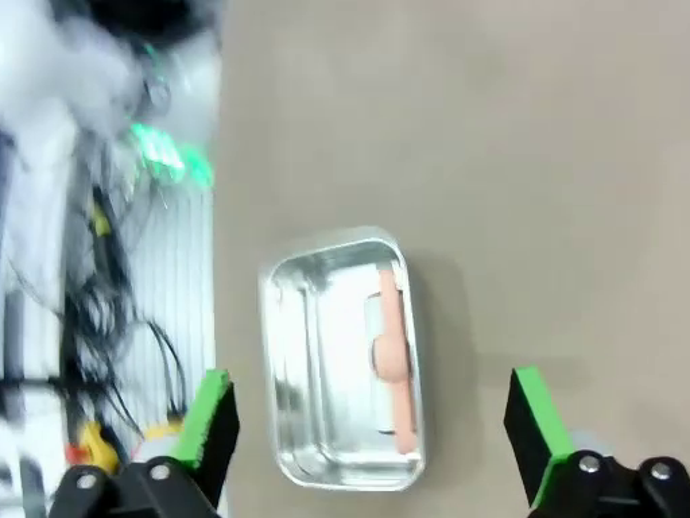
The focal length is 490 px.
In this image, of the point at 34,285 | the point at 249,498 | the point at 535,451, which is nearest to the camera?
the point at 535,451

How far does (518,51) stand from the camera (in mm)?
376

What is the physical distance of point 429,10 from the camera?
427mm

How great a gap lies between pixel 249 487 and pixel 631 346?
36.9 cm

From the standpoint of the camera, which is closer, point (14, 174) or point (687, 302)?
point (687, 302)

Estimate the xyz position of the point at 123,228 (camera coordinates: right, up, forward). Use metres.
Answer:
(-0.414, 0.056, 0.850)

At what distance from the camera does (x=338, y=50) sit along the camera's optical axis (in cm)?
47.3

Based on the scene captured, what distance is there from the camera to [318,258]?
0.393m

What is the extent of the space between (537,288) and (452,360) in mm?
86

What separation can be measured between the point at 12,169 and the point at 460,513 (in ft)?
3.410

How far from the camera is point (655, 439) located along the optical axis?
0.278 m

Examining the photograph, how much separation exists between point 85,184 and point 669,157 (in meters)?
1.012

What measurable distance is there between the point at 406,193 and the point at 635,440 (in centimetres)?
26.9

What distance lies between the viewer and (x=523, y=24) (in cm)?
37.6

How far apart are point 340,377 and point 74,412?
717 mm

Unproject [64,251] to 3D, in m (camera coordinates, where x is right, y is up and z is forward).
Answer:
(-0.582, 0.015, 0.900)

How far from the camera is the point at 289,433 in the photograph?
0.380 metres

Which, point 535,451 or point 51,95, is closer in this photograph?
point 535,451

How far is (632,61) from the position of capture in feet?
1.060

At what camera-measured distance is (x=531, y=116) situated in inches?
14.29

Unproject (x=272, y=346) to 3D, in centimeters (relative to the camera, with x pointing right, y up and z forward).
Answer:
(-5.9, -7.0, 39.0)

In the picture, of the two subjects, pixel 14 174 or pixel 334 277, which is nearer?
pixel 334 277

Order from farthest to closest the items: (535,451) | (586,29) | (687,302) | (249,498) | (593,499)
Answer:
(249,498) → (586,29) → (687,302) → (535,451) → (593,499)
